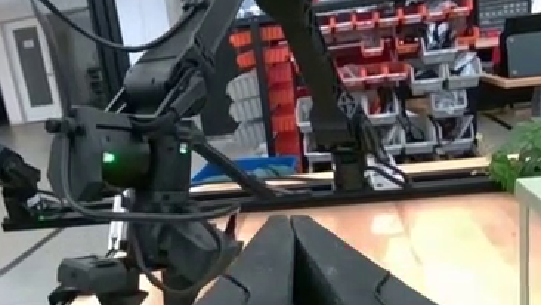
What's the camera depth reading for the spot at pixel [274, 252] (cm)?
8 centimeters
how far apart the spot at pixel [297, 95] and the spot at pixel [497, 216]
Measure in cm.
214 centimeters
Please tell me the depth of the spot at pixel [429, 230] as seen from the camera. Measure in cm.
66 centimeters
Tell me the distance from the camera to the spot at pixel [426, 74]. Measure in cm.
235 centimeters
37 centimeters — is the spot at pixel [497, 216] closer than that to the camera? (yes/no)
no
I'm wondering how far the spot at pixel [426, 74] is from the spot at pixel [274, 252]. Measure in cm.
241 centimeters
